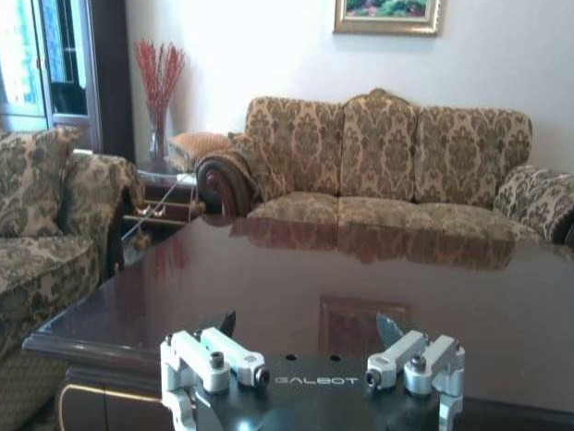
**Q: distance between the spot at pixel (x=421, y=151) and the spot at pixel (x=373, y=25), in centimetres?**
87.0 centimetres

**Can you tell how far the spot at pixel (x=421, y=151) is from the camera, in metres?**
2.182 metres

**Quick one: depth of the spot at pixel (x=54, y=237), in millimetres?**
1221 millimetres

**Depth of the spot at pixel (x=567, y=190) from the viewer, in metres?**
1.563 metres

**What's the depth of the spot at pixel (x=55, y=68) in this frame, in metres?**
2.480 metres

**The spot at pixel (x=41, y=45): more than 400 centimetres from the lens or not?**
no

